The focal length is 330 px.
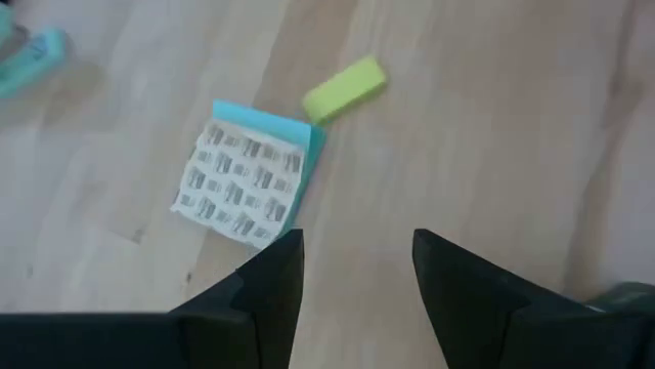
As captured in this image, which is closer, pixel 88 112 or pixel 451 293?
pixel 451 293

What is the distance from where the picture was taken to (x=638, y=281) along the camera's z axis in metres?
0.140

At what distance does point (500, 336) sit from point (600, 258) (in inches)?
4.77

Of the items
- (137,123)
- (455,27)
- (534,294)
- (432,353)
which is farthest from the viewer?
(137,123)

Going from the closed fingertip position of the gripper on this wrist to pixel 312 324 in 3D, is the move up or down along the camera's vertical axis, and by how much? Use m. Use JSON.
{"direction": "down", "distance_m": 0.053}

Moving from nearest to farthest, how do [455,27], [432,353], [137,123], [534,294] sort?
1. [534,294]
2. [432,353]
3. [455,27]
4. [137,123]

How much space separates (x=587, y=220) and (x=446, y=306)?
11.1cm

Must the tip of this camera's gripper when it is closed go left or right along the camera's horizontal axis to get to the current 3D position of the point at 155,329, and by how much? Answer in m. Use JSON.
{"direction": "left", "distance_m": 0.029}

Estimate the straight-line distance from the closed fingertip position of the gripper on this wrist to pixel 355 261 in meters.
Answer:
0.068

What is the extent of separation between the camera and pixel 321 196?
0.187 metres

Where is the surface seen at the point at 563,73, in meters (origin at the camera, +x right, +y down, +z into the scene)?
(0.117, -0.057, 0.165)

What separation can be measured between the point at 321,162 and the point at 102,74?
20.2cm

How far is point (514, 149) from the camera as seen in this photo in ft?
0.538

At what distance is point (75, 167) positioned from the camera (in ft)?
0.808

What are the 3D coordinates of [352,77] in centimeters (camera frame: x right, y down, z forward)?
(1.3, -6.3, 19.0)

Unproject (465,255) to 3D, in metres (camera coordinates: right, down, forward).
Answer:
(0.034, 0.017, 0.083)

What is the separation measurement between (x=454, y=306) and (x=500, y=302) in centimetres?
1.8

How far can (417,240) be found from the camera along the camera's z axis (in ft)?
0.336

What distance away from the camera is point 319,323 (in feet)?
0.568

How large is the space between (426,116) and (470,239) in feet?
0.225

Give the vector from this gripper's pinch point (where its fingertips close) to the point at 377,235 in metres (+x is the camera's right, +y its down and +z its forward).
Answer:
(0.015, 0.006, 0.065)

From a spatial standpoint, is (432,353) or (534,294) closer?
(534,294)

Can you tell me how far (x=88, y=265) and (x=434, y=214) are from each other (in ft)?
0.749

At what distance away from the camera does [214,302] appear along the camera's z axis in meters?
0.061

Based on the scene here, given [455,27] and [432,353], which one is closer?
[432,353]

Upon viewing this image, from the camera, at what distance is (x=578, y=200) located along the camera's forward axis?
152mm

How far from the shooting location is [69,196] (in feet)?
0.794
